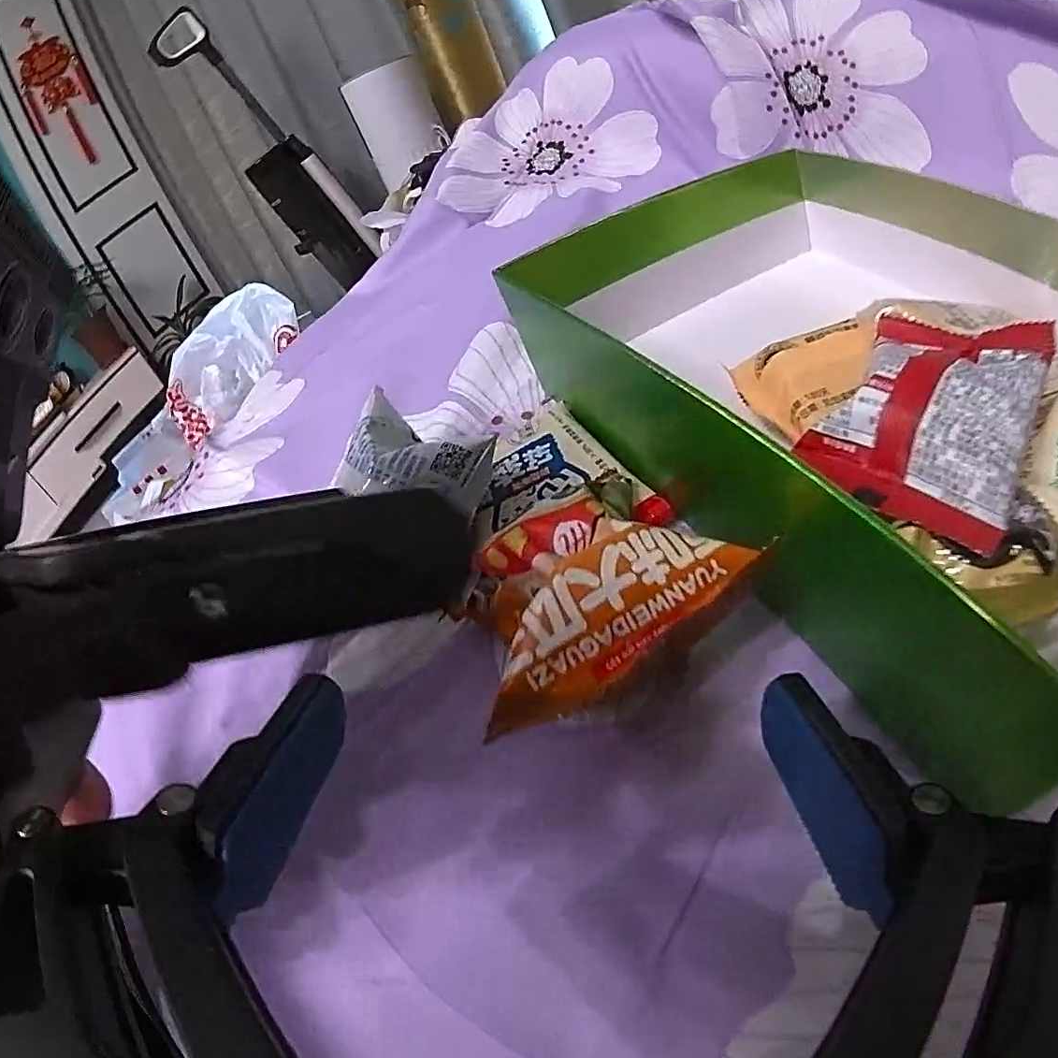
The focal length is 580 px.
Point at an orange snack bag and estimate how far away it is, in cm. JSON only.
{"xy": [581, 624], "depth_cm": 13.0}
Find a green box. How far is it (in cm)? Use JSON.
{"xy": [685, 278], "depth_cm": 28.2}
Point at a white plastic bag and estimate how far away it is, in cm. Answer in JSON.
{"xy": [238, 341], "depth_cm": 68.7}
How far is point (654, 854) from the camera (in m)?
0.128
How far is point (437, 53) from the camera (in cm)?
86.9
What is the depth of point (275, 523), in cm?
6.5
